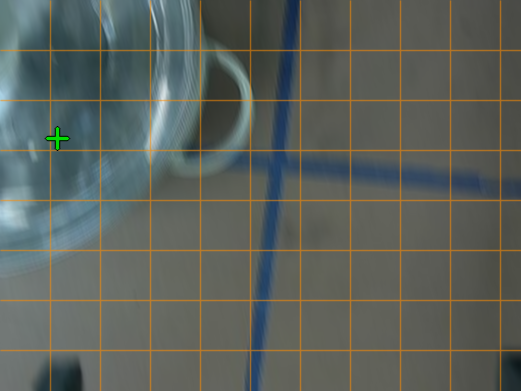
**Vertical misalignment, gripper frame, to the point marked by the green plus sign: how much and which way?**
A correction of 2.4 cm up.

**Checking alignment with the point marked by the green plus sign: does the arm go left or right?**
Left, no doubt.

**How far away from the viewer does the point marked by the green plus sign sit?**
The point marked by the green plus sign sits about 41.7 cm away.

